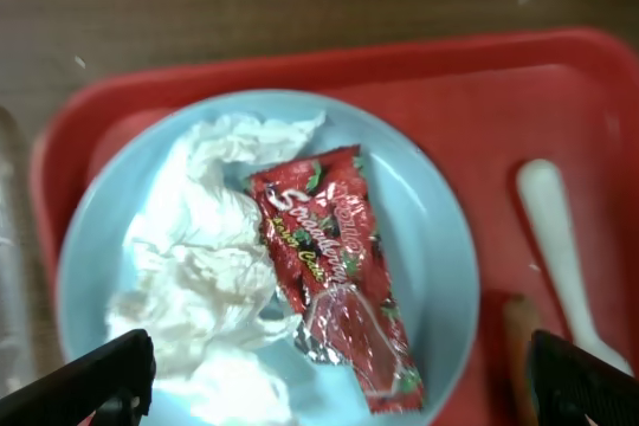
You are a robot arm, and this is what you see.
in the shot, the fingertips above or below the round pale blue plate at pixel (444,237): Below.
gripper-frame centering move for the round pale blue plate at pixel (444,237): 2.1 inches right / 1.0 inches down.
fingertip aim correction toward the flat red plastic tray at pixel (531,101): 4.0 inches right / 1.4 inches up.
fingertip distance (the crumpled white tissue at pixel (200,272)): 4.5 inches.
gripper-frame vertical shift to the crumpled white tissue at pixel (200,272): 1.4 inches down.
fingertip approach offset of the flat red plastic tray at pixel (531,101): 5.5 inches.
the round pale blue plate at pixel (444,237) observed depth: 7.8 inches.
